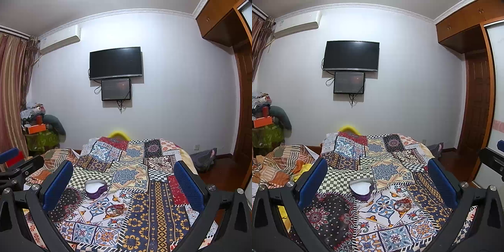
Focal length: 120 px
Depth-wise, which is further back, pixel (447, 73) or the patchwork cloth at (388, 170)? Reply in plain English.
Farther: pixel (447, 73)
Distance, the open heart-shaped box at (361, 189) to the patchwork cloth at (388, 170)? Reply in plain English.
Just about 18 centimetres.
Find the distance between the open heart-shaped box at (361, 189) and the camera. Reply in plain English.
Roughly 40 centimetres.
